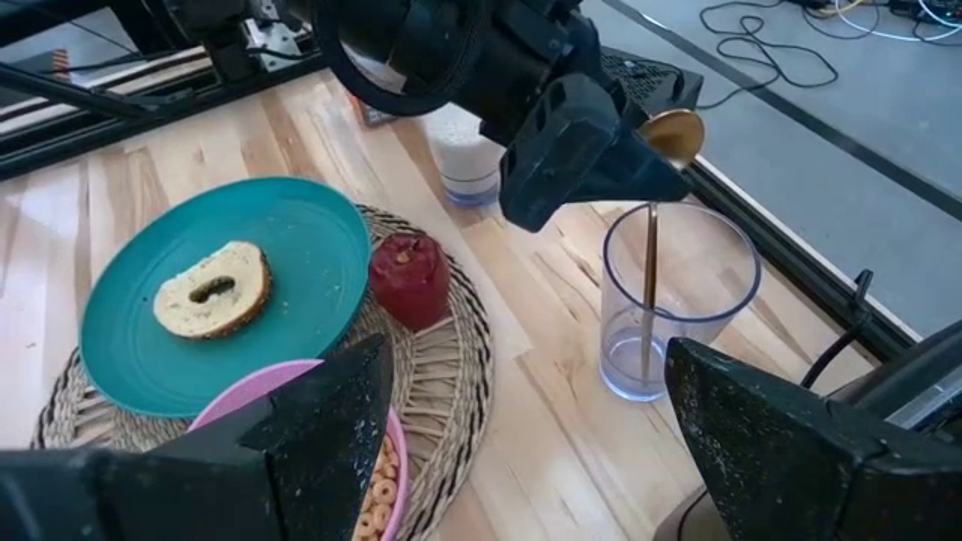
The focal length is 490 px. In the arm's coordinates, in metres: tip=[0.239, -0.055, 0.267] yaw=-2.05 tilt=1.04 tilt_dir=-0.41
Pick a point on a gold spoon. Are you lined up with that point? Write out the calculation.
Gold spoon: pixel (671, 136)
Going straight down, the gripper lands: below the image
Error right in the image ≈ 0.081 m
Error up in the image ≈ 0.171 m
Image right, in the arm's axes = (cos(yaw), sin(yaw)) = (cos(-2.05), sin(-2.05)) = (-0.461, -0.887)
Image up, in the arm's axes = (-sin(yaw), cos(yaw)) = (0.887, -0.461)
Move = error right × image right + error up × image up = 0.081 × (-0.461, -0.887) + 0.171 × (0.887, -0.461) = (0.114, -0.151) m
Goal = tip + move = (0.239, -0.055) + (0.114, -0.151) = (0.353, -0.206) m
Length of the move = √(0.114² + (-0.151)²) = 0.189 m
Lined up (within 0.02 m)? 0.189 ≥ 0.02, so no
